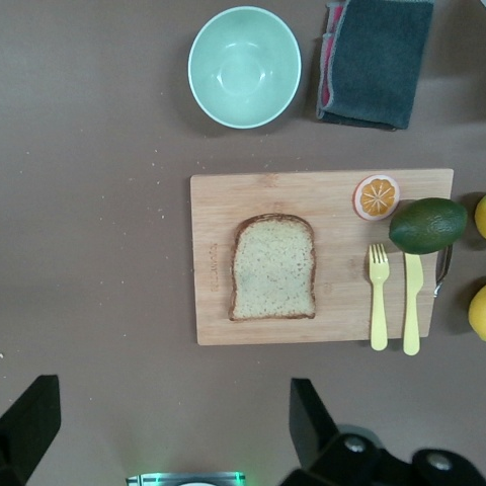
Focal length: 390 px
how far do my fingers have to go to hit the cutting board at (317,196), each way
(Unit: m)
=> You'd move 0.157 m to the right, 0.081 m up and 0.340 m forward.
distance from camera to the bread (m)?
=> Looks like 0.506 m.
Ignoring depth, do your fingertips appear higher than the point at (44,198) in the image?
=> No.
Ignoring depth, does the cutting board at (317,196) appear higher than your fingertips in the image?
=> Yes.
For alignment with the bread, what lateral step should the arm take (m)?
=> About 0.106 m to the right.
